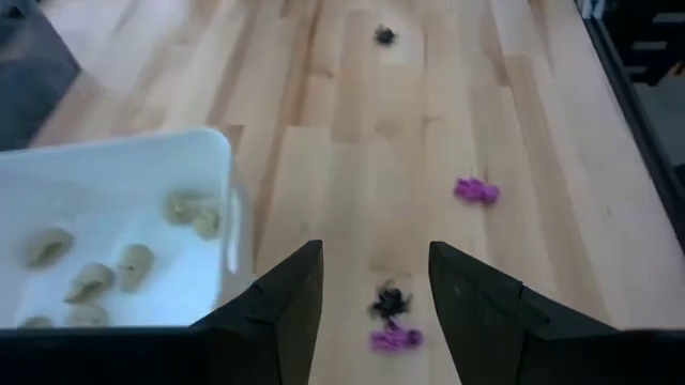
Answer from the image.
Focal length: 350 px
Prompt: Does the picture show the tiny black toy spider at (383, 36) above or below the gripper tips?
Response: In the picture, the tiny black toy spider at (383, 36) is above the gripper tips.

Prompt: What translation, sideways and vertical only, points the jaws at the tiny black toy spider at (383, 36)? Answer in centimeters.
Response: Jog 3.3 centimetres right and 9.2 centimetres up.

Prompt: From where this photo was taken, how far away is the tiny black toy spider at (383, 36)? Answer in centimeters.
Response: Maybe 39.9 centimetres.

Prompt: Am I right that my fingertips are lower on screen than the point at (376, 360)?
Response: No.

